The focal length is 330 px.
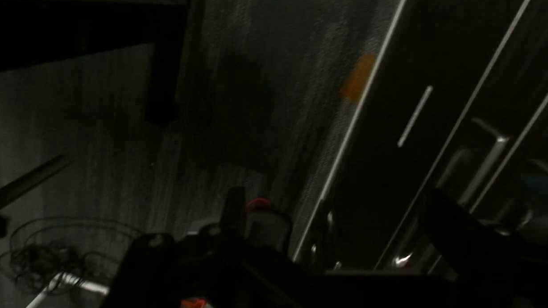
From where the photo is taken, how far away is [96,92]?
1029 mm

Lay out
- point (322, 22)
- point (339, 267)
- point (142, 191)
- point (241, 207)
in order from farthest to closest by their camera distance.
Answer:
1. point (142, 191)
2. point (322, 22)
3. point (339, 267)
4. point (241, 207)

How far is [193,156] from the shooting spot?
110.0 cm

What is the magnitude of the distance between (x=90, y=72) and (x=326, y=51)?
0.716 meters

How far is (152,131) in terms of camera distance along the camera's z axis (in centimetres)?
107.1

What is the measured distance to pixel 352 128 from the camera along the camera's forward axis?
776 mm

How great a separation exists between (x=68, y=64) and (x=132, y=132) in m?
0.271

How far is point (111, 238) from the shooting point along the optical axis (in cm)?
129.5

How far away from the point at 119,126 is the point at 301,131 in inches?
23.44

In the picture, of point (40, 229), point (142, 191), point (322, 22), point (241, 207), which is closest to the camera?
point (241, 207)

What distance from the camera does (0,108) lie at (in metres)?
1.097

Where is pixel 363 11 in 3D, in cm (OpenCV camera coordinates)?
(23.5, -37.7, 86.5)

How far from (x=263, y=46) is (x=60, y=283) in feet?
4.253

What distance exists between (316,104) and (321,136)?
0.348 ft

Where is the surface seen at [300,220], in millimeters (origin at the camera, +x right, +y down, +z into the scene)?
(96, 238, 1169)

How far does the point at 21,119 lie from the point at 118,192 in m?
0.395

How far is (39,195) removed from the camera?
4.045 feet

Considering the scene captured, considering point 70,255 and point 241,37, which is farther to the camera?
point 70,255

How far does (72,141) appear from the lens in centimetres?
111.5

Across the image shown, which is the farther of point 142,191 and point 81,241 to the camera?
point 81,241

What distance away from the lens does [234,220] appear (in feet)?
0.412

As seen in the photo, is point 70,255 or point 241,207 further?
point 70,255

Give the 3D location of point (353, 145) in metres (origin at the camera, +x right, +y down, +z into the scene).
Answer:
(0.176, -0.020, 0.726)
